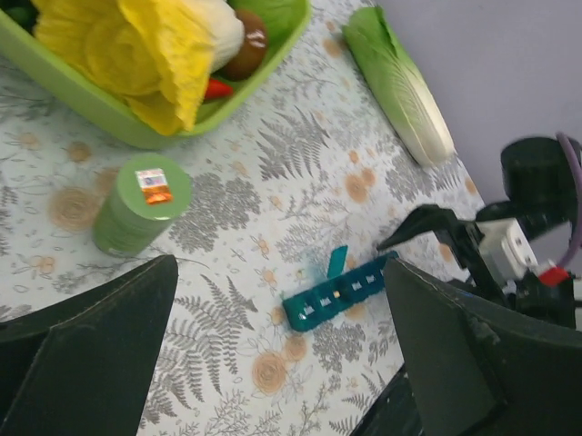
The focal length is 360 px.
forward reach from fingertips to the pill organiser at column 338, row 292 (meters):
0.120
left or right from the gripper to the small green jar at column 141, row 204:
left
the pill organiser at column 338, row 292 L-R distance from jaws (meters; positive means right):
0.064
